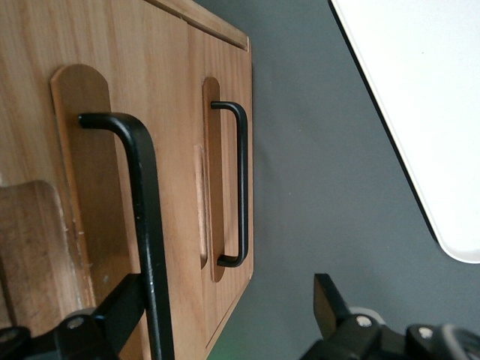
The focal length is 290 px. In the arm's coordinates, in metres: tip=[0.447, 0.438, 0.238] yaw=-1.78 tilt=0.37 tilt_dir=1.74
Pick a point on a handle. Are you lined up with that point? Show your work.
Handle: pixel (229, 262)
Spot straight below the gripper: (301, 171)
Offset right in the image ≈ -0.053 m
Offset up in the image ≈ -0.069 m
Image right, in the arm's axes = (cos(yaw), sin(yaw)) = (cos(-1.78), sin(-1.78)) = (-0.208, -0.978)
Image up, in the arm's axes = (-sin(yaw), cos(yaw)) = (0.978, -0.208)
Move = offset right * image right + offset up * image up = -0.053 * (-0.208, -0.978) + (-0.069) * (0.978, -0.208) = (-0.056, 0.066) m
Target = tip + move = (0.447, 0.438) + (-0.056, 0.066) = (0.391, 0.504) m
Distance to move = sqrt((-0.056)^2 + 0.066^2) = 0.087 m
Lined up (within 0.02 m)? 0.087 >= 0.02, so no
